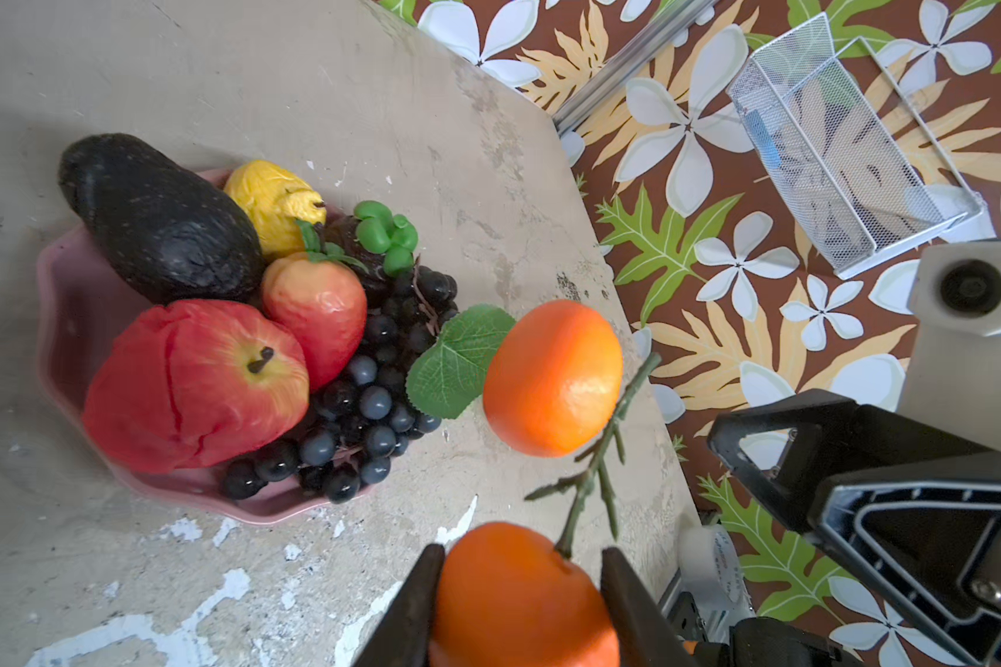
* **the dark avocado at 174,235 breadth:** 0.05 m
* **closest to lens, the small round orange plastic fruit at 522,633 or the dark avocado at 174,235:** the small round orange plastic fruit
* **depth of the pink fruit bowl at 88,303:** 0.18 m
